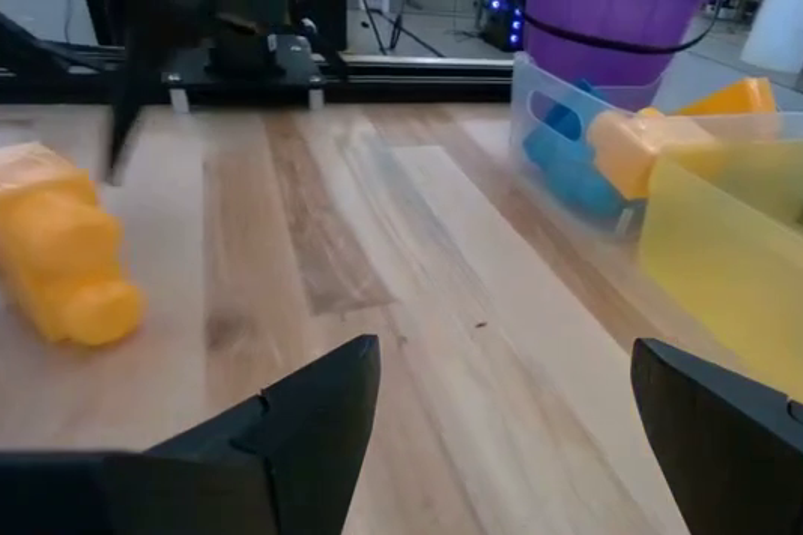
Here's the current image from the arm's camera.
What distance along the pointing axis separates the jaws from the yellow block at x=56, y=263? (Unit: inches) 2.3 in.
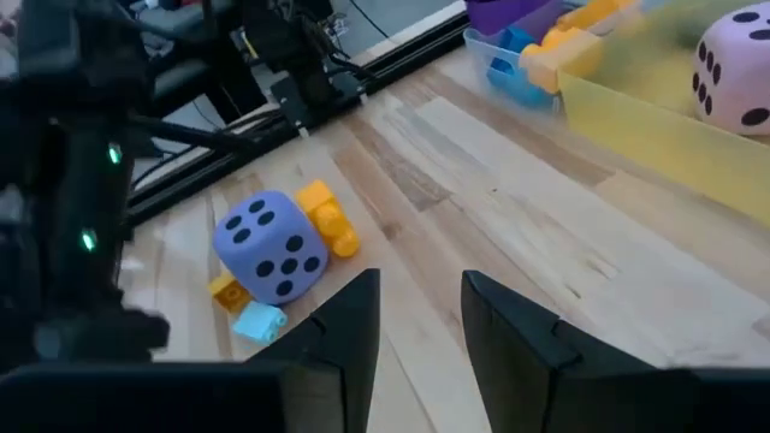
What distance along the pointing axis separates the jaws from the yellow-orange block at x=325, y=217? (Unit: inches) 9.6 in.
